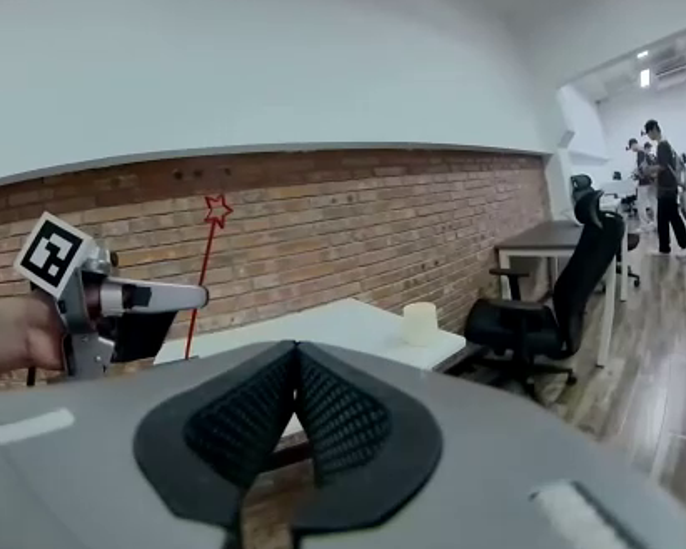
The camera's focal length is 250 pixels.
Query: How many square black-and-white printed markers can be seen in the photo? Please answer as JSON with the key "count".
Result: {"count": 1}
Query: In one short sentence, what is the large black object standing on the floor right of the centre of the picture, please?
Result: It is a black office chair.
Query: Which is closest to the camera between the spot at pixel (463, 9) and the spot at pixel (294, 267)? Answer in a sentence.
Result: The spot at pixel (294, 267) is nearer.
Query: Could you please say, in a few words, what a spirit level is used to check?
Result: Whether a surface is level or plumb
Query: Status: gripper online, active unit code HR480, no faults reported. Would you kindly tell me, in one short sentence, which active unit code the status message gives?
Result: The active unit code is HR480.
Query: Please tell me the depth of the cup at (419, 319) as seen from the camera. Tell me briefly.
Result: Depth: 66.3cm.
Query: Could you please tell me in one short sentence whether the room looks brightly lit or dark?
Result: The room looks brightly lit.
Query: Looking at this photo, what's the depth of the spot at pixel (423, 317)? Tell me briefly.
Result: About 65.9cm.
